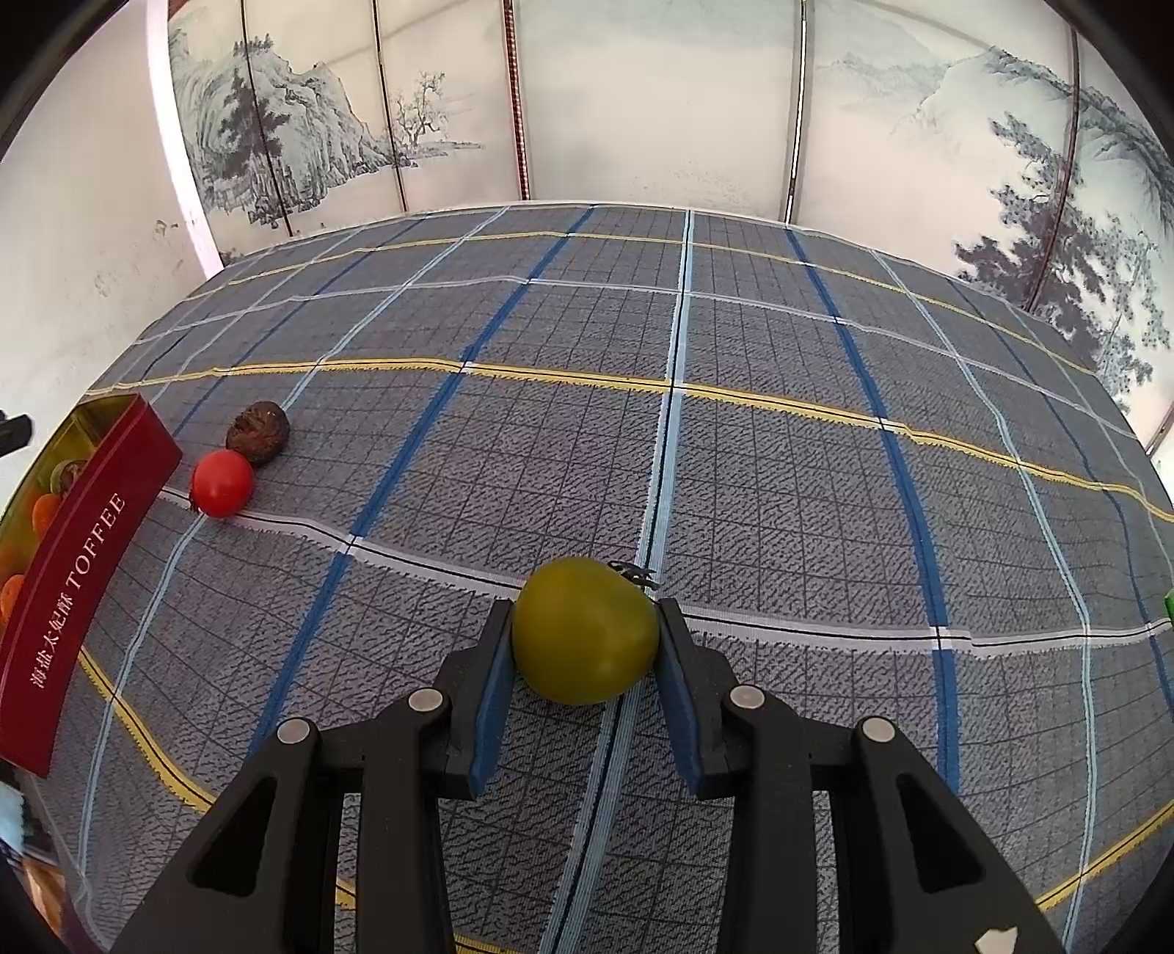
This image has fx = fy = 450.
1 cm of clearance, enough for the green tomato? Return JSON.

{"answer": false}

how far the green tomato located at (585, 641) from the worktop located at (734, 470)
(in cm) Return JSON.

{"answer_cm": 9.9}

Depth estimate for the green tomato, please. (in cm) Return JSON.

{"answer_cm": 9.3}

